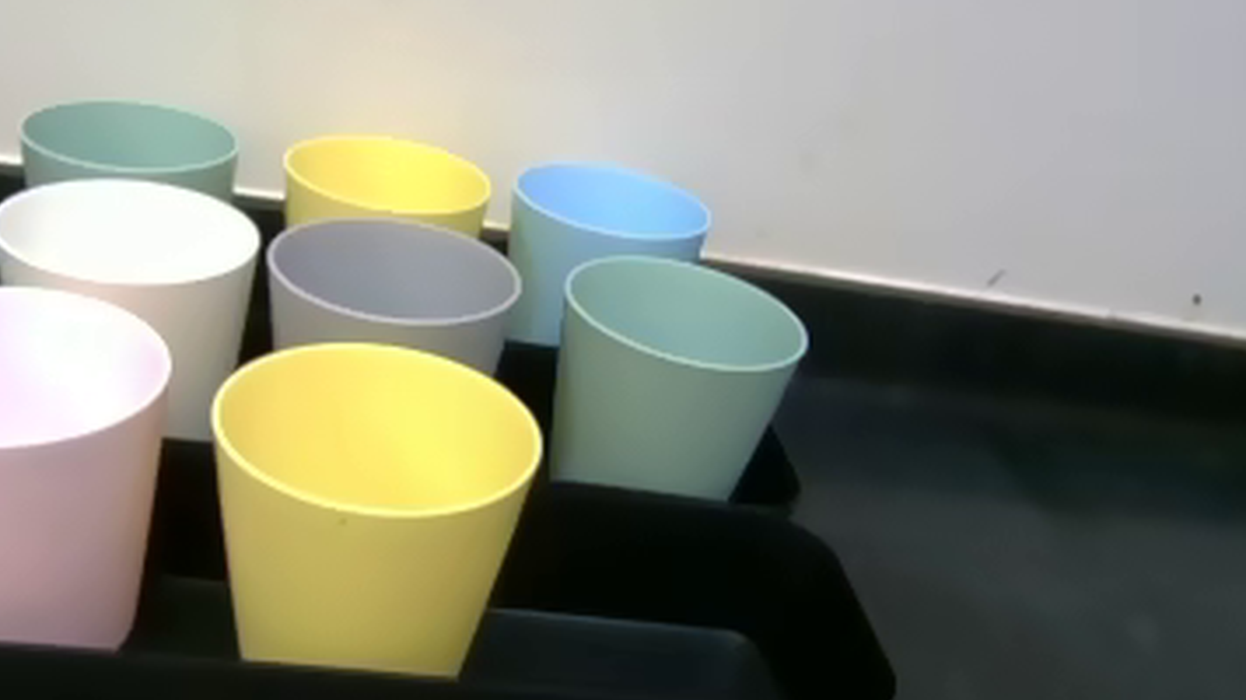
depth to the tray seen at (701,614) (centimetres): 35.8
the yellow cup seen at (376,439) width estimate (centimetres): 6.5
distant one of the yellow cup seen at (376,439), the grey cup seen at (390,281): grey cup
